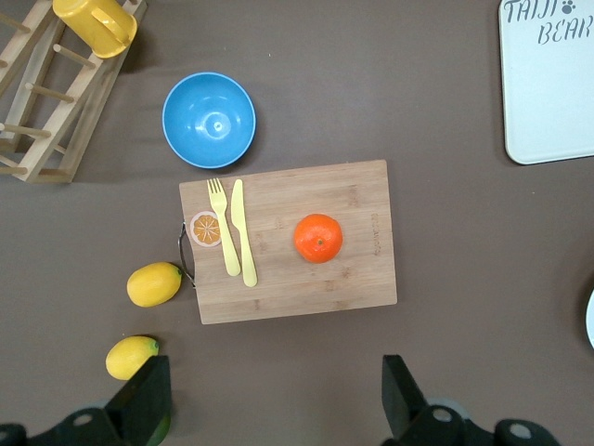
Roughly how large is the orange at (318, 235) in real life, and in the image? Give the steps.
Physical span ≈ 7.4 cm
Endpoints: (318, 214), (318, 263)
Apparent span = 263 − 214 = 49 px
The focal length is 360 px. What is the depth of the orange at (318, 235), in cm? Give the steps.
Distance = focal length × physical span / apparent span = 360 × 7.4 / 49 = 54.4 cm
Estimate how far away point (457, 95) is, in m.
0.57
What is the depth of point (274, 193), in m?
0.57
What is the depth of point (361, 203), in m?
0.57
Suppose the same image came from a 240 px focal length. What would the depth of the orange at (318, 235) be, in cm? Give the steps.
Distance = focal length × physical span / apparent span = 240 × 7.4 / 49 = 36.2 cm
